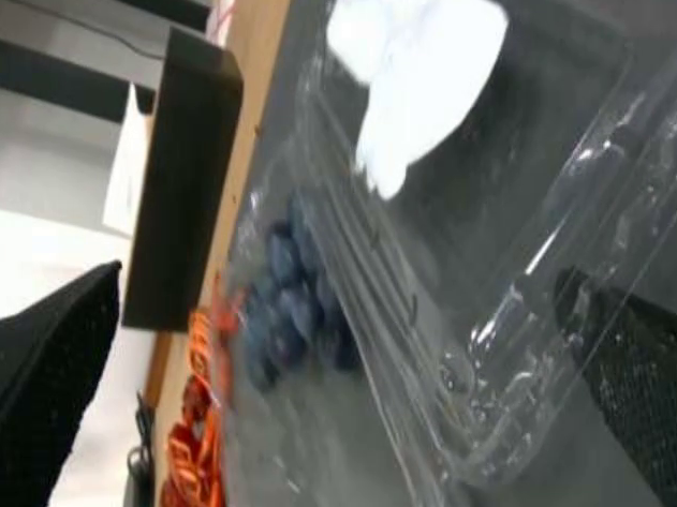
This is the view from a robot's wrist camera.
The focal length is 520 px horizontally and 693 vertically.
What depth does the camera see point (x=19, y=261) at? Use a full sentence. In camera coordinates, point (x=19, y=261) has a depth of 0.642 m.
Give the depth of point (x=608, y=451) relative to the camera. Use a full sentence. Relative to the camera, point (x=608, y=451) sits at a depth of 0.122 m.
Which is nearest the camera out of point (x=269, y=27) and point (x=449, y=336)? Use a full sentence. Checking point (x=269, y=27) against point (x=449, y=336), the one with less depth is point (x=449, y=336).
